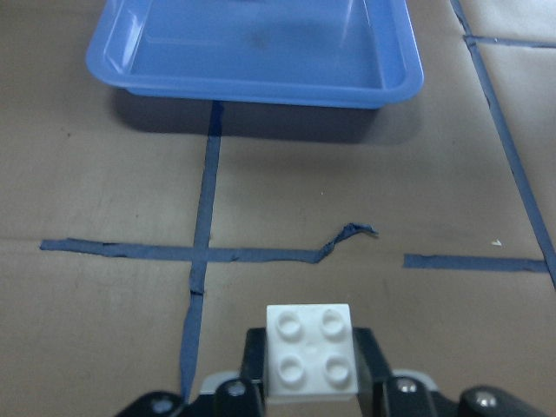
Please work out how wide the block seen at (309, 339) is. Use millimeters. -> Looks like 29 millimeters.
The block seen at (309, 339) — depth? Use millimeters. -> Looks like 144 millimeters.
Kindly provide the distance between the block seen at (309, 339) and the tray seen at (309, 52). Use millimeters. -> Straight line: 328 millimeters.
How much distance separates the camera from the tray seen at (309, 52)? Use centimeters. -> 40 centimeters.
